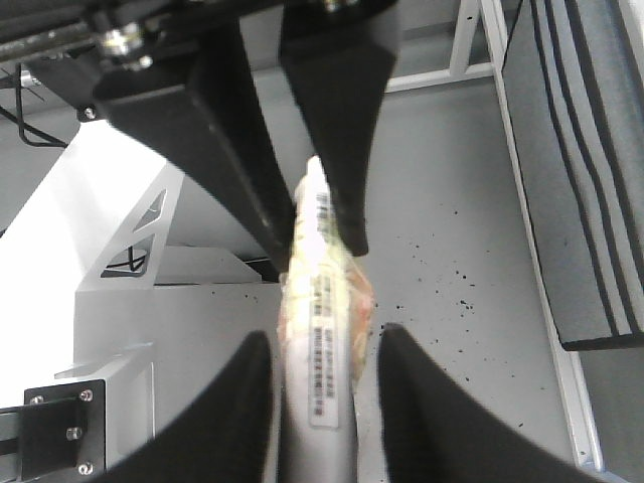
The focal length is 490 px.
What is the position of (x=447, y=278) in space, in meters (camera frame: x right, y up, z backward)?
(0.267, -0.104, -1.090)

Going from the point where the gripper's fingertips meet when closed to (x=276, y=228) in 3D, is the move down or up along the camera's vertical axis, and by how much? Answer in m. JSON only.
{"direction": "up", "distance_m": 0.032}

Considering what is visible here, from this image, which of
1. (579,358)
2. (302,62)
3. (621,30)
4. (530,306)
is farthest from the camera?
(530,306)

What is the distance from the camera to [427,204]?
1.140 m

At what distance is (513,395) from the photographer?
39.70 inches

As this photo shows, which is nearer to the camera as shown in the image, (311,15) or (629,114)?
(311,15)

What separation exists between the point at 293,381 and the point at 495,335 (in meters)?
1.029

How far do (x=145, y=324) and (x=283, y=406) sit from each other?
0.523 meters

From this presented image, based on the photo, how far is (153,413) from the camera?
549 mm

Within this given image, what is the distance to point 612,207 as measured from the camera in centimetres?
42.4

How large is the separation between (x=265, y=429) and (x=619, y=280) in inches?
16.54

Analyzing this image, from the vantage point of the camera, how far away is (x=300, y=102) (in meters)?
0.096

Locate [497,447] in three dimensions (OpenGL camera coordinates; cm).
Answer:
(2.3, -3.0, -6.8)

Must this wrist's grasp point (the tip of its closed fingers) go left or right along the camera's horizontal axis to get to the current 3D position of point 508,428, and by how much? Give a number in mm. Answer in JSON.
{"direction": "right", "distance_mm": 26}

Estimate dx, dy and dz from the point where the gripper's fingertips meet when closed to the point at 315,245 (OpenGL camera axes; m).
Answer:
(-0.004, 0.028, -0.012)

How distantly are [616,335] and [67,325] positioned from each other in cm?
52.1

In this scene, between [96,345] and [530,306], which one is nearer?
[96,345]

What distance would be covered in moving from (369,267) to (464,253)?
0.212 m

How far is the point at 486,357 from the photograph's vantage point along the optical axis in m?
1.035

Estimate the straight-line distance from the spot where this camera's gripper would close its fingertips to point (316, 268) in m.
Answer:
0.023

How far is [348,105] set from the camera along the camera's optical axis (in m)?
0.097

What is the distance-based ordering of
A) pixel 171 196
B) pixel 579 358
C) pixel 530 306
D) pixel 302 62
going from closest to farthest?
pixel 302 62, pixel 171 196, pixel 579 358, pixel 530 306

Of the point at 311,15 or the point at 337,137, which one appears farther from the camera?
the point at 337,137

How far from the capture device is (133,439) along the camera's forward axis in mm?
510

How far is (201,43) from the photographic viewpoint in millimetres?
97

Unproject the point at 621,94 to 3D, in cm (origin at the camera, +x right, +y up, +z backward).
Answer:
(23.3, 10.8, -39.2)

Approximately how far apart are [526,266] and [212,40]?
1.071m
